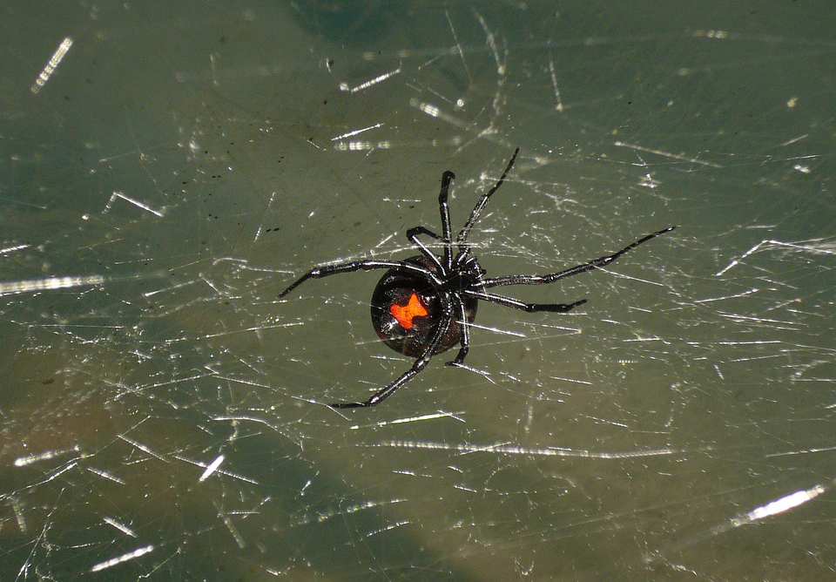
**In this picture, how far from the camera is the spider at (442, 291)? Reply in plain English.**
The distance between the camera and the spider at (442, 291) comes out to 7.1 cm.

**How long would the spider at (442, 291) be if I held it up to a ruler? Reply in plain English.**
Tip to tip, the spider at (442, 291) measures about 3.7 cm.

